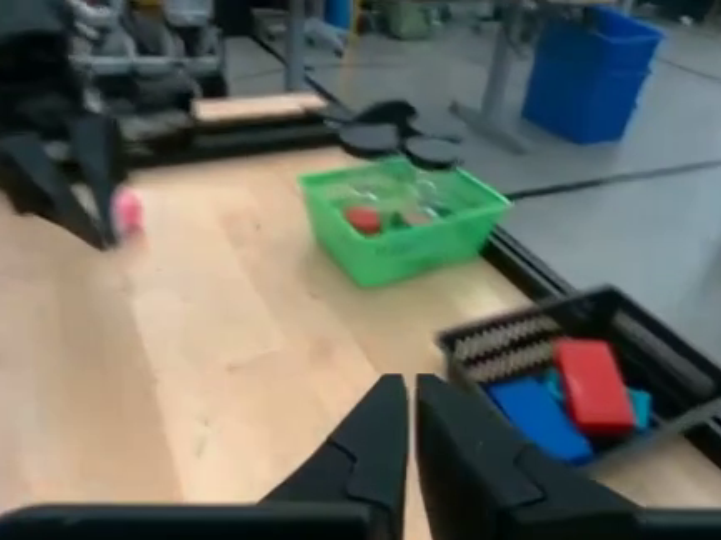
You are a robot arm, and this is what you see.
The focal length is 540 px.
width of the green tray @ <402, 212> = 0.098 m
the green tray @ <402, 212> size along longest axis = 0.165 m
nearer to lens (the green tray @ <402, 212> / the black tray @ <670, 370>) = The black tray
